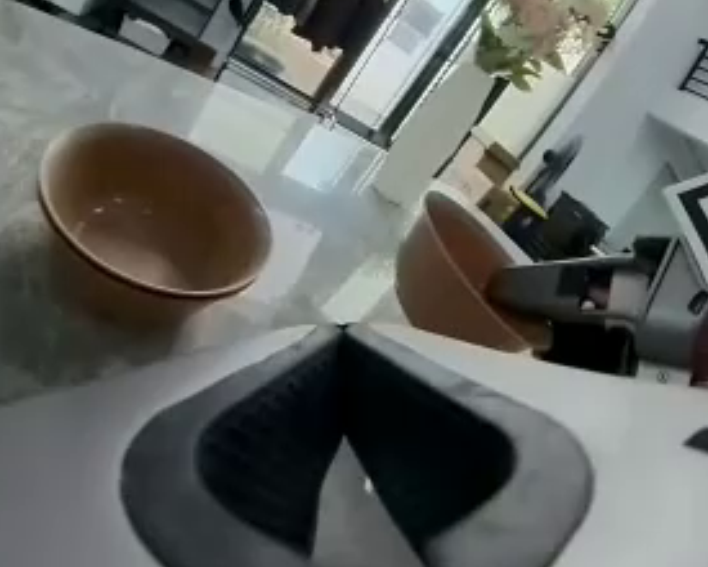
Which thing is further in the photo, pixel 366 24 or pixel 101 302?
pixel 366 24

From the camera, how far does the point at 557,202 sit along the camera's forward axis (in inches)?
162.99

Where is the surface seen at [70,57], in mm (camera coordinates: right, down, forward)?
(-270, -189, 267)

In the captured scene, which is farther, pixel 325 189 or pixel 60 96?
pixel 325 189

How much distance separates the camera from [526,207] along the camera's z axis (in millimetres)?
3704

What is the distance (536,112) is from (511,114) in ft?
1.213

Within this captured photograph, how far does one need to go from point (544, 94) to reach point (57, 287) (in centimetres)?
482.9

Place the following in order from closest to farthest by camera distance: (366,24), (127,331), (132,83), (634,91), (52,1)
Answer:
(127,331) < (132,83) < (52,1) < (366,24) < (634,91)

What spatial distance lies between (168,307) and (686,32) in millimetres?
5942

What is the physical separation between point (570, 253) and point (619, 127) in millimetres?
1674

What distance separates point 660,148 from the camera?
4.433 metres

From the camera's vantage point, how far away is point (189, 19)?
2.145 m

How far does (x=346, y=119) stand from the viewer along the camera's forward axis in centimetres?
351.8

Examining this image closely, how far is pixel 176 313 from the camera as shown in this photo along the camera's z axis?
0.174m

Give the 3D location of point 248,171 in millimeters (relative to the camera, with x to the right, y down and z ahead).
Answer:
(-101, -102, 350)

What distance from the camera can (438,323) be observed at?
0.215 meters

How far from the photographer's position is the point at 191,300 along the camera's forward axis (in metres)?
0.159

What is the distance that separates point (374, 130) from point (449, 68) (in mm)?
996

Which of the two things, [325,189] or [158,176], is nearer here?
[158,176]

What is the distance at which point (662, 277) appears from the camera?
0.172 meters

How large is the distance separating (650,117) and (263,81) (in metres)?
4.771

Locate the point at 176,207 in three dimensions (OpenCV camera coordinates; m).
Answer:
(-0.106, -0.040, 0.218)

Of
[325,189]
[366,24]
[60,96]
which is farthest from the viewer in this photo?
[366,24]
